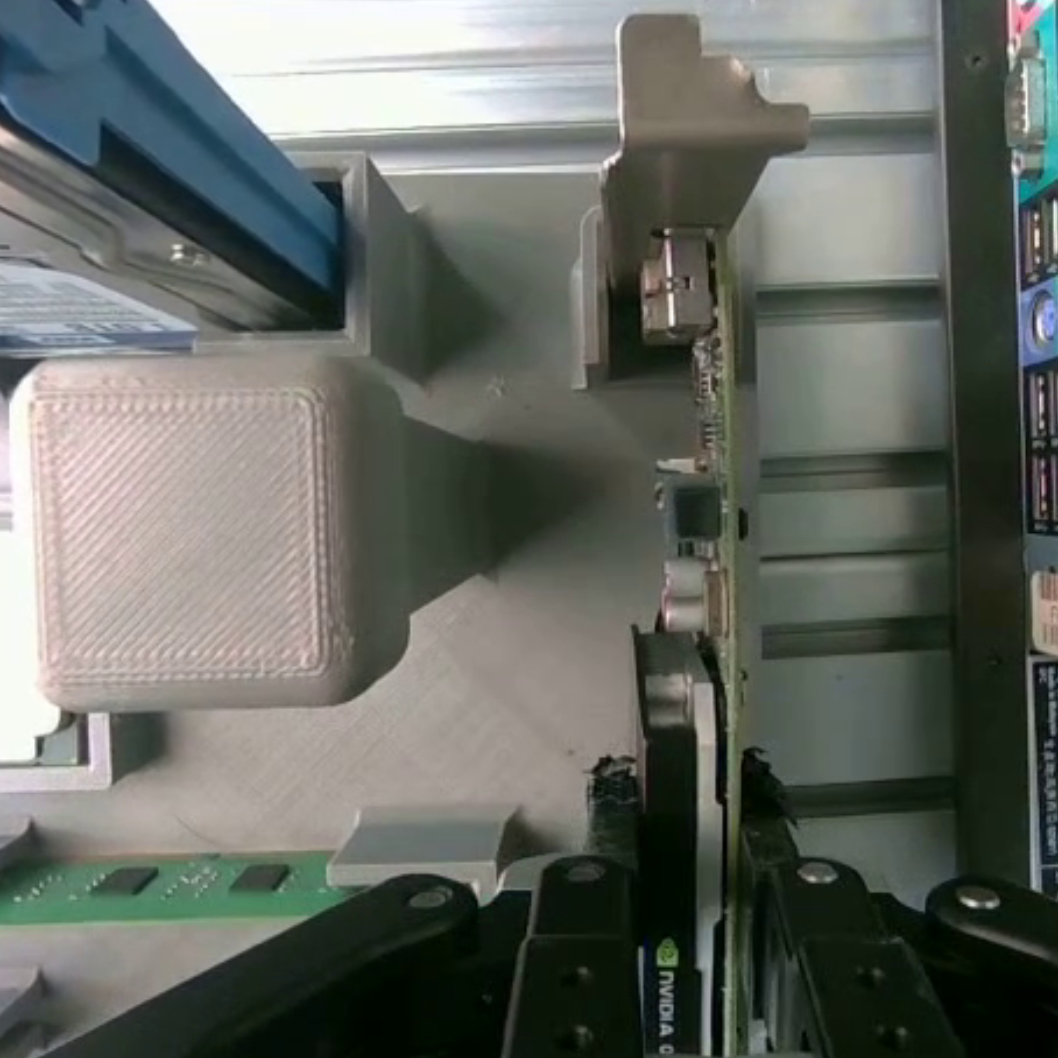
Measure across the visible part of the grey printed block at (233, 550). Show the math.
Real span ≈ 2.8 cm
Opposite edges: (225, 355), (241, 706)
Span in the image = √((241 - 225)² + (706 - 355)²) = 351 px
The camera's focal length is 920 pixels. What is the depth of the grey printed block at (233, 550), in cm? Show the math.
Depth = focal length × real span / span in the image = 920 × 2.8 / 351 = 7.3 cm
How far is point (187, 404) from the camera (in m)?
0.07
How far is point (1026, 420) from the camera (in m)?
0.20
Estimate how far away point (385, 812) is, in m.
0.21
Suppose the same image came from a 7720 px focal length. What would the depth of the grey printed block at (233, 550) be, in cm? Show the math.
Depth = focal length × real span / span in the image = 7720 × 2.8 / 351 = 61.6 cm
